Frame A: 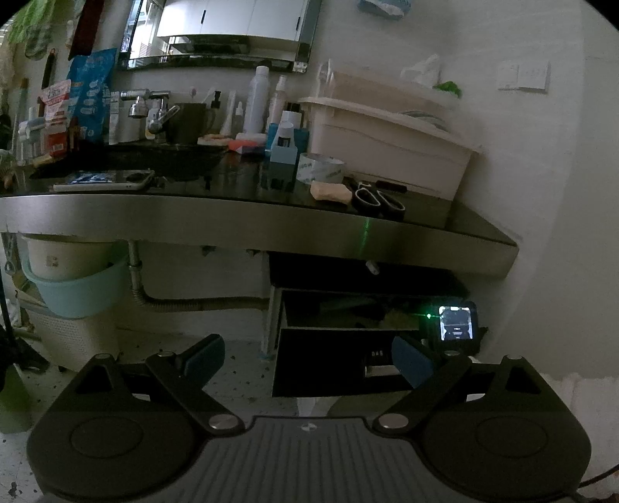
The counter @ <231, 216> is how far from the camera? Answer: about 365 millimeters
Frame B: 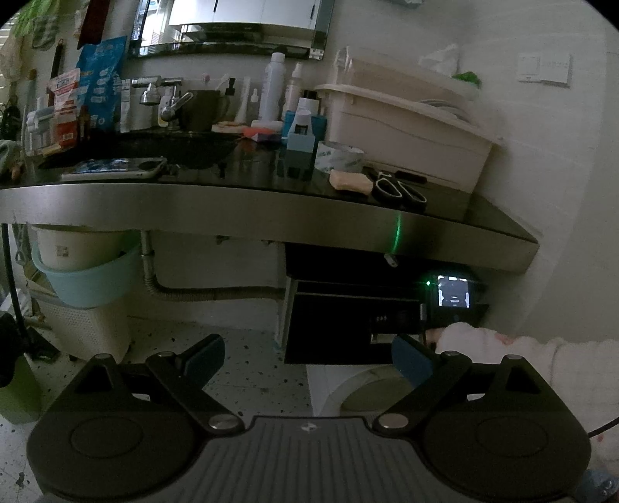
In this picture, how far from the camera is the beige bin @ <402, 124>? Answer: about 494 millimeters
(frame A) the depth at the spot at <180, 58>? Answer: about 603 millimeters
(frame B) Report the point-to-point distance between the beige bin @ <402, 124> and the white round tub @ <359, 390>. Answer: about 636 millimeters
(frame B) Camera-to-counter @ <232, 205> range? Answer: about 349 millimeters
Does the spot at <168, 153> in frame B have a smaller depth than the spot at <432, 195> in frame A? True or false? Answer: true
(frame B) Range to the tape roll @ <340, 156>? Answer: about 434 millimeters
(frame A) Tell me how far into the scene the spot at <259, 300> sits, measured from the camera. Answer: about 895 millimeters
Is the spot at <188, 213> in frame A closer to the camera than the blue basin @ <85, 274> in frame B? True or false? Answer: true
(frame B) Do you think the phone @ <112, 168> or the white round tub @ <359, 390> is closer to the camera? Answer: the phone
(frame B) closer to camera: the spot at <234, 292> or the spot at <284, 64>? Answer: the spot at <284, 64>
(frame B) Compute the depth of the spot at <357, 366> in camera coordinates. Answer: about 682 millimeters
